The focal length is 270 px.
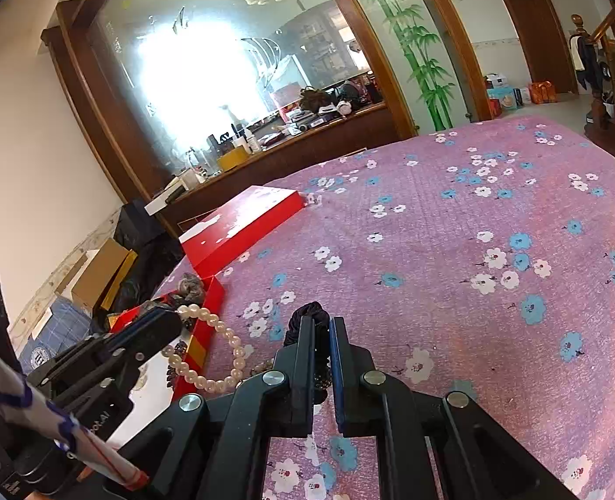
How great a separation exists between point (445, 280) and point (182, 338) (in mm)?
313

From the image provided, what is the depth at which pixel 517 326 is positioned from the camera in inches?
5.70

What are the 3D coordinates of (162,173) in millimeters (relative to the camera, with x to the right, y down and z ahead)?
(-805, -423, 1293)

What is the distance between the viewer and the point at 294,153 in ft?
2.590

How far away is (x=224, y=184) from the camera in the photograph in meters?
0.936

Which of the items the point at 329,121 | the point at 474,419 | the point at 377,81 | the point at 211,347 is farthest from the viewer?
the point at 329,121

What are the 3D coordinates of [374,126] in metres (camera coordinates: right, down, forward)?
(0.187, -0.351, 0.693)

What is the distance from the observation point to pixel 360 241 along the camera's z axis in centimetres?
32.8

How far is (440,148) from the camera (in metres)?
0.447

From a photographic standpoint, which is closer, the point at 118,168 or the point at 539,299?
the point at 539,299

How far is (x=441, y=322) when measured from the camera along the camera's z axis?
185 mm

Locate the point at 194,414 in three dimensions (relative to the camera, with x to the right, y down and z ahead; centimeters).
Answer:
(-3.1, 4.4, 5.8)

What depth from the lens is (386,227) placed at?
32.5 centimetres

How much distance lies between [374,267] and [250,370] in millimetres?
163

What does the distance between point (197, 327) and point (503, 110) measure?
391.7 centimetres

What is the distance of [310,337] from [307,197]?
44.8 cm

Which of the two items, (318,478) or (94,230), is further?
(94,230)

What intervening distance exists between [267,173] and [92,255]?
1174mm

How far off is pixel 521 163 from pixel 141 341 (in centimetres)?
47.9

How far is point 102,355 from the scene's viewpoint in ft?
0.401

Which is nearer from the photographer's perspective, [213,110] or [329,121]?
[329,121]

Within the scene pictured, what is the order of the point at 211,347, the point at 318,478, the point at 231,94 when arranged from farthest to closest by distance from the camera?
1. the point at 231,94
2. the point at 211,347
3. the point at 318,478

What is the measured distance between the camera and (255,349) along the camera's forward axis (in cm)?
25.8
